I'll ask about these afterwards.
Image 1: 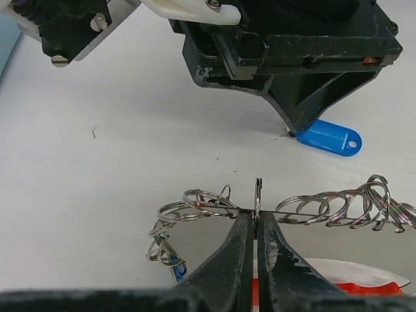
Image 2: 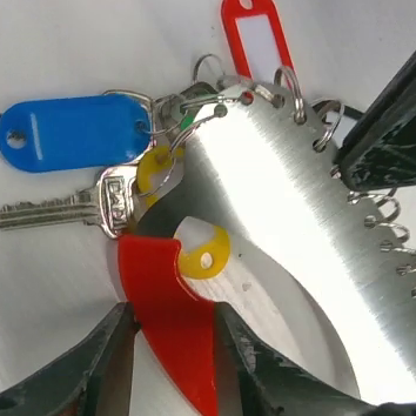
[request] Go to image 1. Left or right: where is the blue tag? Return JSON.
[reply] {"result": "right"}
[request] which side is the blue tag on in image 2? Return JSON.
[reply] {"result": "left"}
